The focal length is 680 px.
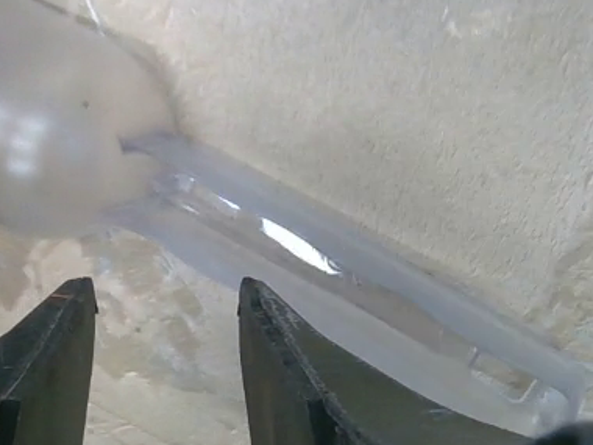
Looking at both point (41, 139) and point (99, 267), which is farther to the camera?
point (99, 267)

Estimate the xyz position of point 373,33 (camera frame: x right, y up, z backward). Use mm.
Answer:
(17, 45, -166)

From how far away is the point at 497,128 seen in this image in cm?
16.3

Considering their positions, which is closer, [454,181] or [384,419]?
[384,419]

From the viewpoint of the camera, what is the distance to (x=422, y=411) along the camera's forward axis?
83 millimetres

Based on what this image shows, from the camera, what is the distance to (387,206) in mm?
175

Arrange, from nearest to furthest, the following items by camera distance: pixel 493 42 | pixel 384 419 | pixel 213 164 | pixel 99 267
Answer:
pixel 384 419, pixel 493 42, pixel 213 164, pixel 99 267

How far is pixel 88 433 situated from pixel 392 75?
0.157m

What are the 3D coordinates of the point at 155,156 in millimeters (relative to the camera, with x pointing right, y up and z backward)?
(-39, 18, -180)

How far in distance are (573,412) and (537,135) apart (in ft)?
0.217

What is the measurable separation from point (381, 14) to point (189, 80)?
0.053 meters

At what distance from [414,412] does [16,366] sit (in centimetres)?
5.2

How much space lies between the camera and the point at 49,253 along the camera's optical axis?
215 millimetres

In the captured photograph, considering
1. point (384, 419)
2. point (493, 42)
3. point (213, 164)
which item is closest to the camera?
point (384, 419)

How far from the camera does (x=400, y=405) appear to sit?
8.5 cm

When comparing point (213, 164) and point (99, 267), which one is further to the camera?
point (99, 267)

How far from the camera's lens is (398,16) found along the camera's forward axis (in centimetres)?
16.3

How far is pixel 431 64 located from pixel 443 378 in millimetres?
78

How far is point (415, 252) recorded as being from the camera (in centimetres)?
17.6

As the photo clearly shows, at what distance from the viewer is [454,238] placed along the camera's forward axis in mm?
172

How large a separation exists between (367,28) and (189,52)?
48 millimetres

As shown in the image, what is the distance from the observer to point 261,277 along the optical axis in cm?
19.1

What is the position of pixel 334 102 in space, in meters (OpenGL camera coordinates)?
(0.009, 0.030, -0.173)
